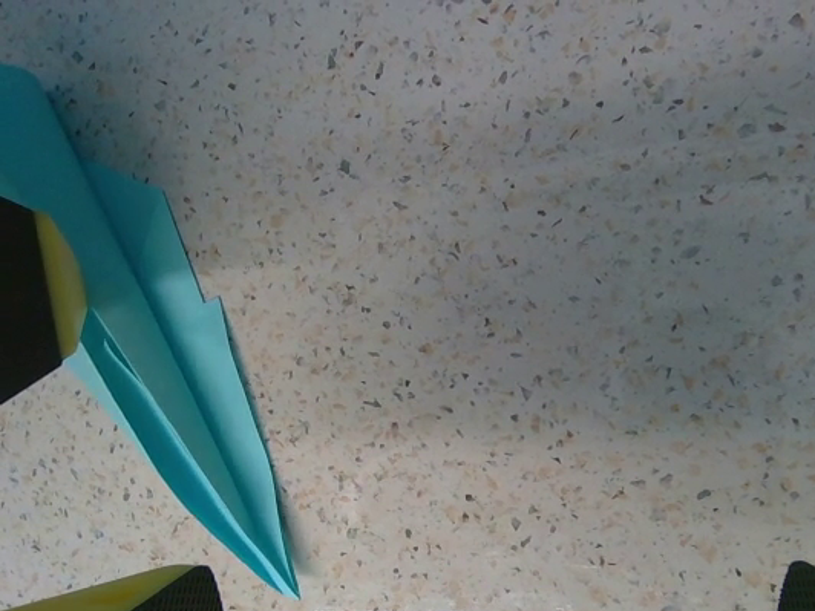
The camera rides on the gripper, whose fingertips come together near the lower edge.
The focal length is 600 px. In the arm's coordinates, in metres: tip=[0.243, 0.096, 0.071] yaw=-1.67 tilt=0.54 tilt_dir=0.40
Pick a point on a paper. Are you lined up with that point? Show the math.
Paper: at (155, 360)
Spot straight below the gripper: (569, 509)
Error right in the picture ≈ -0.128 m
Error up in the picture ≈ 0.041 m
Picture right, in the arm's axes = (cos(yaw), sin(yaw)) = (cos(-1.67), sin(-1.67)) = (-0.099, -0.995)
Picture up, in the arm's axes = (-sin(yaw), cos(yaw)) = (0.995, -0.099)
Move = error right × picture right + error up × picture up = -0.128 × (-0.099, -0.995) + 0.041 × (0.995, -0.099) = (0.053, 0.123) m
Goal = tip + move = (0.243, 0.096) + (0.053, 0.123) = (0.296, 0.219) m
Length of the move = √(0.053² + 0.123²) = 0.134 m
Lined up (within 0.02 m)? 0.134 ≥ 0.02, so no
